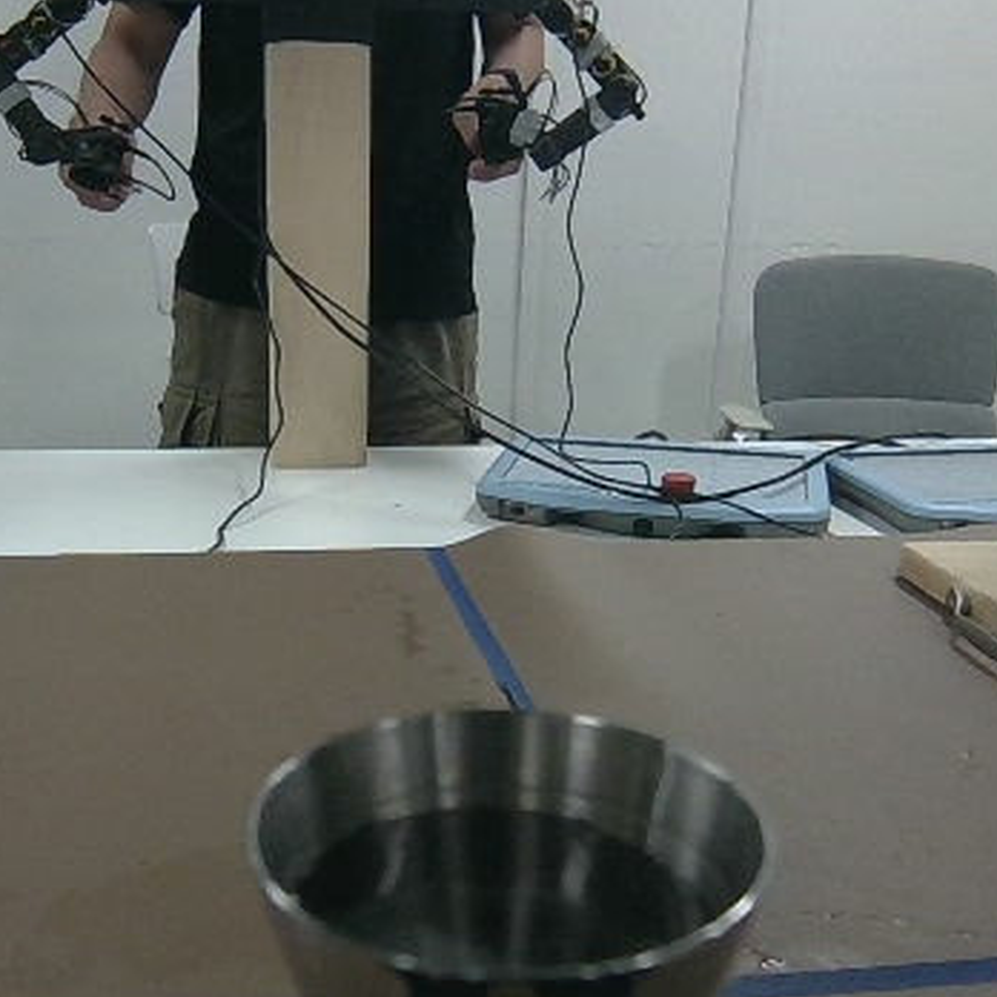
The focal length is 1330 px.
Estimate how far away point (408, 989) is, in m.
0.167
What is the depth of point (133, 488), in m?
1.229
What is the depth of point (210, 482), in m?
1.257
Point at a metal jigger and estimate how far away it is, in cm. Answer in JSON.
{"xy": [514, 898], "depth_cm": 20.6}
